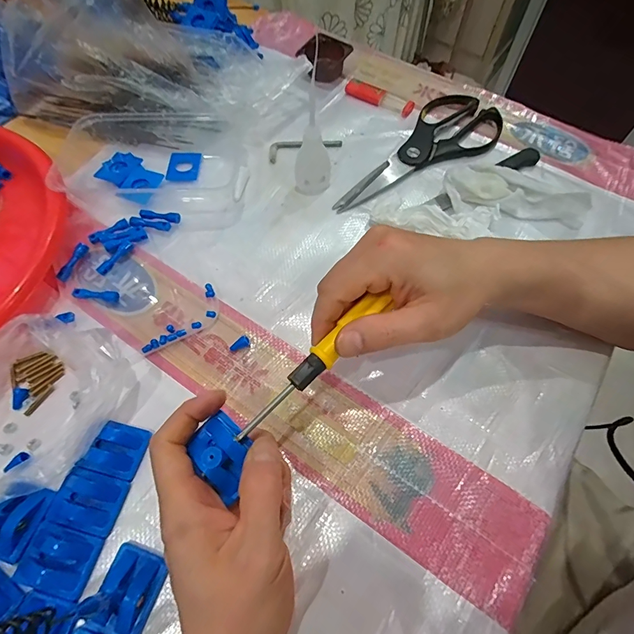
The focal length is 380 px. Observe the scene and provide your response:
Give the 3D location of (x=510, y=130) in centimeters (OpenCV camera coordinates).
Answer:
(21.4, -20.7, 42.5)

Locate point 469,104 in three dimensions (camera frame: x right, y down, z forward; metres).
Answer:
(0.173, -0.242, 0.437)

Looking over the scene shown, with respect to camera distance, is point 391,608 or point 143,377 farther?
point 143,377

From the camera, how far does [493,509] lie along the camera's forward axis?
0.255 meters

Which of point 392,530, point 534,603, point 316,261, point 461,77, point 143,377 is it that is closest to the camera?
point 392,530

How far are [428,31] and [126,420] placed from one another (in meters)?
1.875

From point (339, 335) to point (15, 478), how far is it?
0.756ft

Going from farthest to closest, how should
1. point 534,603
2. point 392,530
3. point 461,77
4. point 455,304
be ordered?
point 461,77, point 534,603, point 392,530, point 455,304

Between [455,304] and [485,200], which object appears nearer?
[455,304]

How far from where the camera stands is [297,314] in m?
0.322

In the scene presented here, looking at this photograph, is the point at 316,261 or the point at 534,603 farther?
the point at 534,603

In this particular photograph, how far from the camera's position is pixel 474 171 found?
367mm

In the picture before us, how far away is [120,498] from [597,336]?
0.372 meters

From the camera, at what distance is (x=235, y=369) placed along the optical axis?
29.9cm

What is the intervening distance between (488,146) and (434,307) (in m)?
0.287

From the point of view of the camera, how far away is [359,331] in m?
0.222

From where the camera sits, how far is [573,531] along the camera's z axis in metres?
0.427

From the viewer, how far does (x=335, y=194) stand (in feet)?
1.270

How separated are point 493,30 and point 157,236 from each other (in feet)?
6.176

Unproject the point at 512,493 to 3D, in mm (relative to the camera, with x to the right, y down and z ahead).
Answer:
(132, 119, 260)

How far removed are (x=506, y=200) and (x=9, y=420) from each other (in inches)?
17.78

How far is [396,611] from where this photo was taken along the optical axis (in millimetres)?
232

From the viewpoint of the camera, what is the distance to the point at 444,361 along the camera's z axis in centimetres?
30.4
